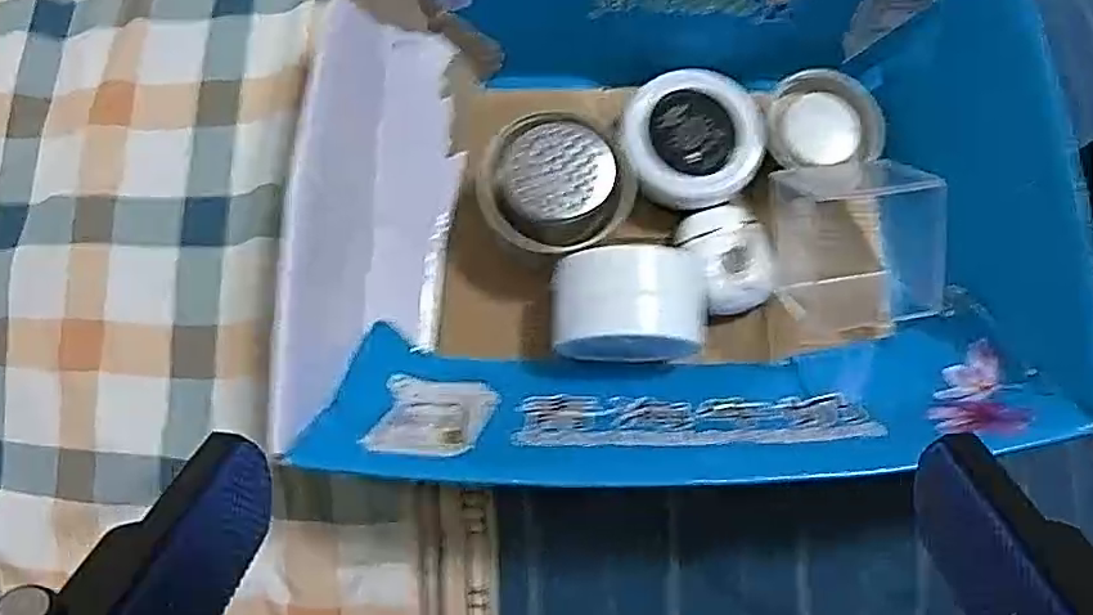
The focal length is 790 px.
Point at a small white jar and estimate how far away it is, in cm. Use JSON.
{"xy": [732, 257], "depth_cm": 38.3}
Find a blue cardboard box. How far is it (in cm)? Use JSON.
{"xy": [687, 438], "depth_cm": 30.0}
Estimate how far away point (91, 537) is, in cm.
33.1
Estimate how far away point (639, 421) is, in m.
0.32
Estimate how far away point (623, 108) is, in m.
0.43
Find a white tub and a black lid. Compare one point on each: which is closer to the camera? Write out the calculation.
White tub: pixel (628, 302), depth ≈ 33.5 cm
Black lid: pixel (697, 135), depth ≈ 39.9 cm
Compare the depths: 33.5 < 39.9
Closer to the camera: white tub
